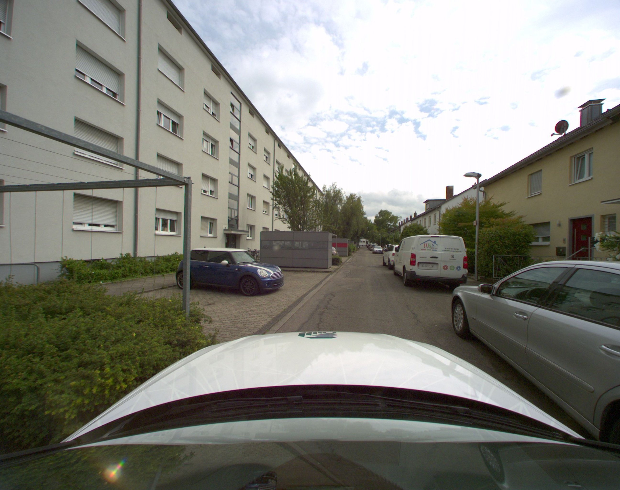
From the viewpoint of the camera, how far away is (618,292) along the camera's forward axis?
163cm

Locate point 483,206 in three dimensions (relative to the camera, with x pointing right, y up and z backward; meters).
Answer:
(8.87, 1.90, -12.16)

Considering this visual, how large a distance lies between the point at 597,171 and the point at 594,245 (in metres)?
6.57

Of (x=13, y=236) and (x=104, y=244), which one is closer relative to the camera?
(x=13, y=236)

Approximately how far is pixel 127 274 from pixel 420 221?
123 ft

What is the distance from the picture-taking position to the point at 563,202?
10.3m

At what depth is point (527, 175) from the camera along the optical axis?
12.7 meters

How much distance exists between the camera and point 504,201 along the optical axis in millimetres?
14680

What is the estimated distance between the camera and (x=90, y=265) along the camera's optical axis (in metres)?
8.51

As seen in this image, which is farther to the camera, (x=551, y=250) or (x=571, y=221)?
(x=551, y=250)

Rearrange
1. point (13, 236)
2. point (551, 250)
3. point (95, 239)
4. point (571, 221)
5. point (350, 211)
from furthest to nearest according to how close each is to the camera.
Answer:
1. point (350, 211)
2. point (551, 250)
3. point (571, 221)
4. point (95, 239)
5. point (13, 236)

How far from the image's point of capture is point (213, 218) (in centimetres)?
1691

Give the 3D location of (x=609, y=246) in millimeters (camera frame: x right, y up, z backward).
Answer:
(5938, -56, -4663)

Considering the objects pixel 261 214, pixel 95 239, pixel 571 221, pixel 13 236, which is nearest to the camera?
pixel 13 236

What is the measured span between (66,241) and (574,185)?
2010 centimetres

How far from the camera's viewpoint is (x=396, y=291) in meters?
7.63

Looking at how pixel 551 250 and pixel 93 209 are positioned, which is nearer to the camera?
pixel 93 209

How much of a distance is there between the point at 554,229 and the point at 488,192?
661 cm

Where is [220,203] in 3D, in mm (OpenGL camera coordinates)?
(-6976, 2927, -17255)

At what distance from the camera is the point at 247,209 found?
21272 millimetres

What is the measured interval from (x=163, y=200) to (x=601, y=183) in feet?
62.6

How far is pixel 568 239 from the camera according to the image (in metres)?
10.0

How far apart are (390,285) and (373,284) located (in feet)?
2.06
